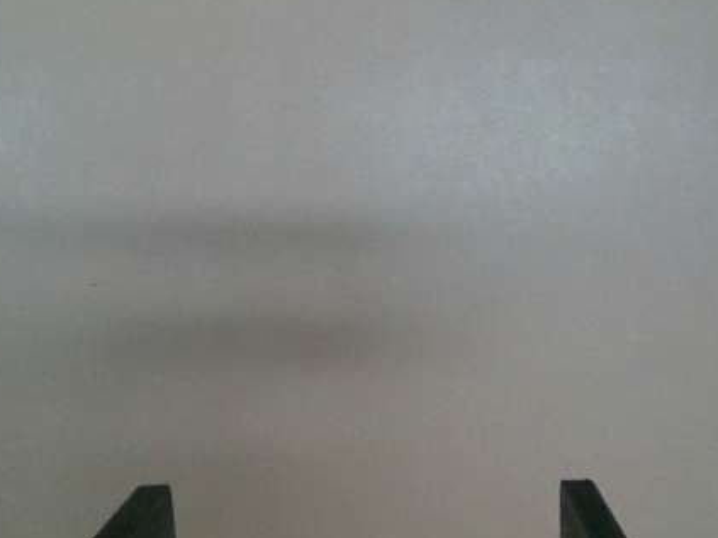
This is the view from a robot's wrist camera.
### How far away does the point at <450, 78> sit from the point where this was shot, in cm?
52.4

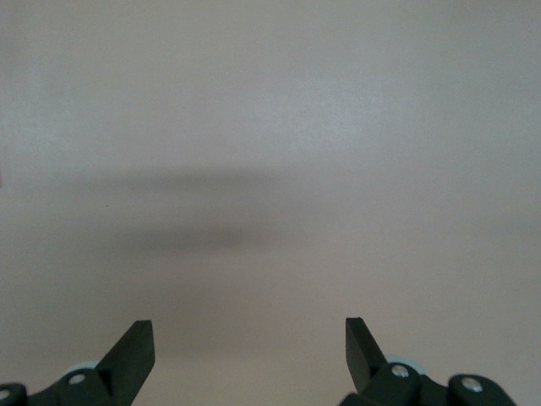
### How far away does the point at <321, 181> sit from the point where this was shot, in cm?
53.6

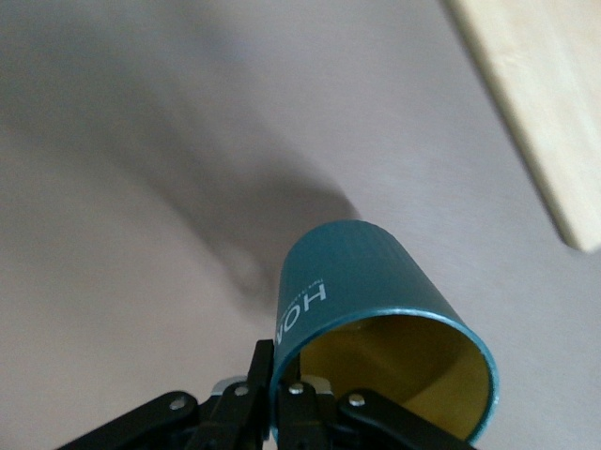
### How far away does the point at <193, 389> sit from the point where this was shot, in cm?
29.0

